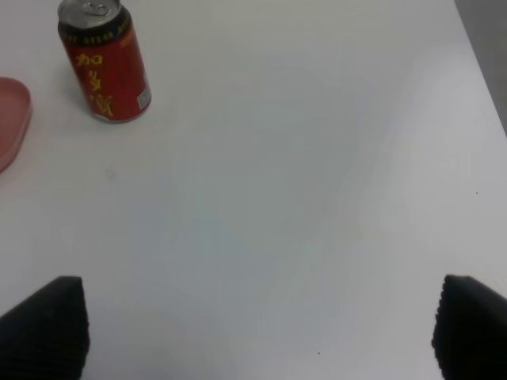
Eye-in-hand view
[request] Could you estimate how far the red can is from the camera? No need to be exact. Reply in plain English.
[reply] 408 mm or so.
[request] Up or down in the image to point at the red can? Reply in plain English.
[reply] Head up to aim at the red can.
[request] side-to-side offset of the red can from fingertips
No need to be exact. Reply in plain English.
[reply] Approximately 126 mm to the left.
